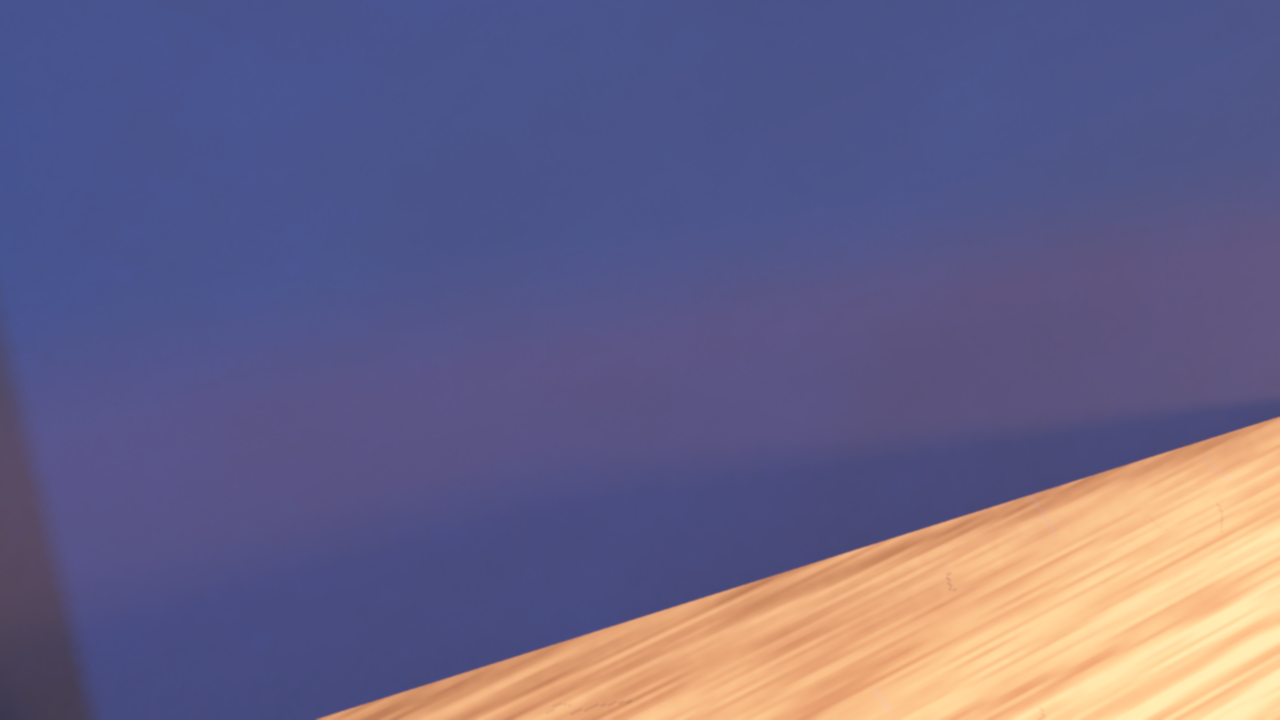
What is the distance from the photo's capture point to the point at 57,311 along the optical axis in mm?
338

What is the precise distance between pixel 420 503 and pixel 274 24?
113mm

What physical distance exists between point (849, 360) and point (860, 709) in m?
0.07

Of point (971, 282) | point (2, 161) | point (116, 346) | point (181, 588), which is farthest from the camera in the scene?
point (971, 282)

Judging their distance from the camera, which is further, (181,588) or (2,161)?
(181,588)

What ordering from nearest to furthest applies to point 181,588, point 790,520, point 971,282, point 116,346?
point 116,346, point 181,588, point 971,282, point 790,520

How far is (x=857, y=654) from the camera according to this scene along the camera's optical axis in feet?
1.47

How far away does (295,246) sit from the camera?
0.35 metres

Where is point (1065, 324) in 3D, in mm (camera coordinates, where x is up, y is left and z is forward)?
(7, -88, 446)

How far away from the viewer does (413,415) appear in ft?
1.26

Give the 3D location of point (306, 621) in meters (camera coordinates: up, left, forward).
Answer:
(-0.050, 0.064, 0.411)

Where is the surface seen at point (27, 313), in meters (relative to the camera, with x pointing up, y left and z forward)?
(0.007, 0.096, 0.336)

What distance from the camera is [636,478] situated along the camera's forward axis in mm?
423

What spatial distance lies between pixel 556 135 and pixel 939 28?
0.07m

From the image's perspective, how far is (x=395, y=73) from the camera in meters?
0.33

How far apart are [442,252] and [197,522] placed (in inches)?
2.67

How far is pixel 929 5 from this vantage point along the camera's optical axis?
37.1 centimetres

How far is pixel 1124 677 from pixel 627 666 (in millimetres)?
103

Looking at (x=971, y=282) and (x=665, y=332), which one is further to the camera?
(x=971, y=282)

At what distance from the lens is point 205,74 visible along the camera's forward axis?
0.32 metres

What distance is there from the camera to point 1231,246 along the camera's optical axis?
1.482 feet

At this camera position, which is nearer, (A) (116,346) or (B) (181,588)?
(A) (116,346)

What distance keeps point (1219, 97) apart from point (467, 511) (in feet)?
0.55
